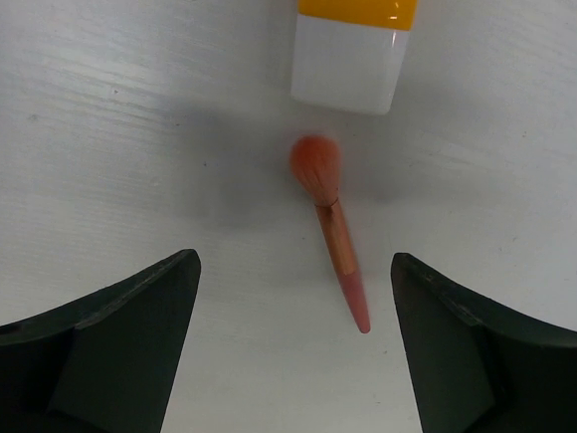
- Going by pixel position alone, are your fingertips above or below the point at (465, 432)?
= Above.
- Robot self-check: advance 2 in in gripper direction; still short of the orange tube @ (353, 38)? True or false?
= False.
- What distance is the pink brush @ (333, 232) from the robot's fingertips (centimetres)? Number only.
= 2.7
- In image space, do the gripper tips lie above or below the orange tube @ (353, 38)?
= Below.
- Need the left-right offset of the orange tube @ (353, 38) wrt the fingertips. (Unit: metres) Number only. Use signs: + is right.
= 0.018
